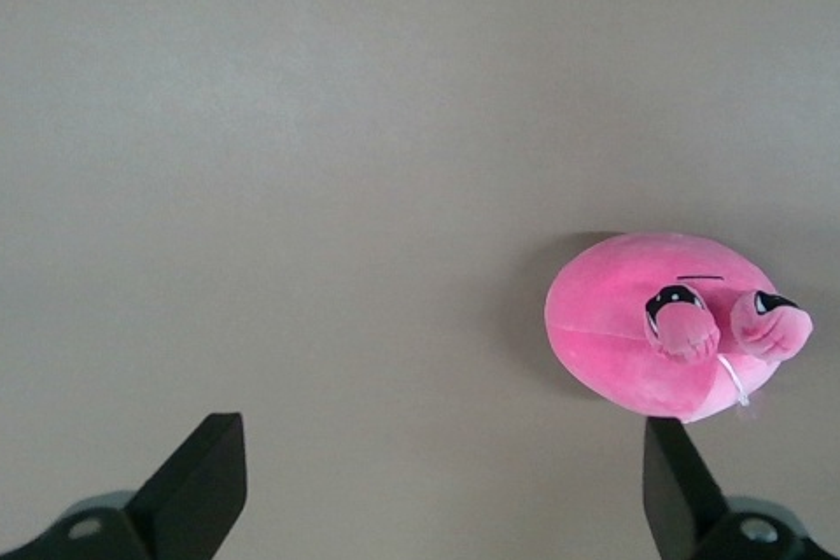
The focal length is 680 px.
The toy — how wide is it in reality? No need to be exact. About 16 cm, judging by the image.
